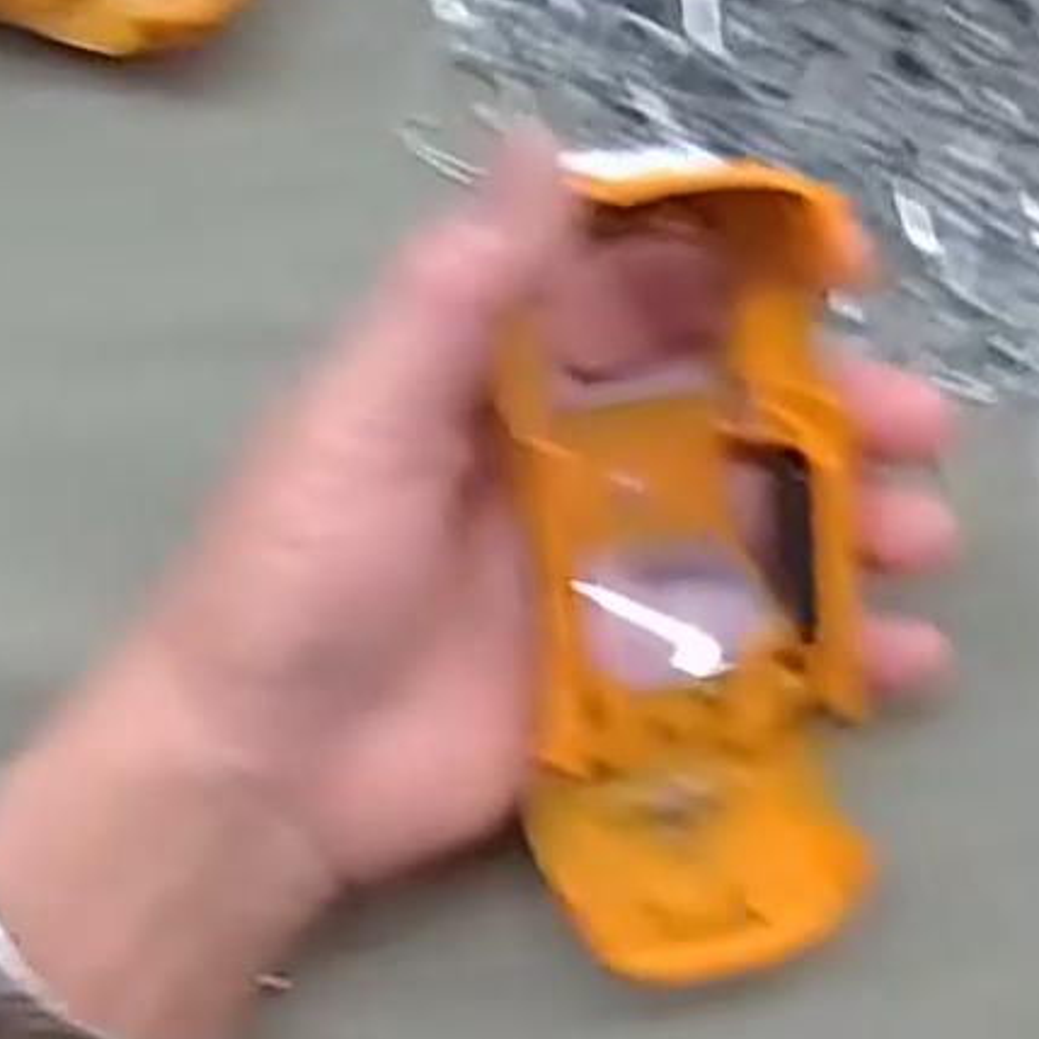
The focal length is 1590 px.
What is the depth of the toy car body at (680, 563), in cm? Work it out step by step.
Opposite edges: (680, 150), (685, 981)
Actual span ≈ 13.8 cm
Apparent span = sqrt((685 - 680)^2 + (981 - 150)^2) = 831 px
Depth = focal length * actual span / apparent span = 1590 * 13.8 / 831 = 26.4 cm
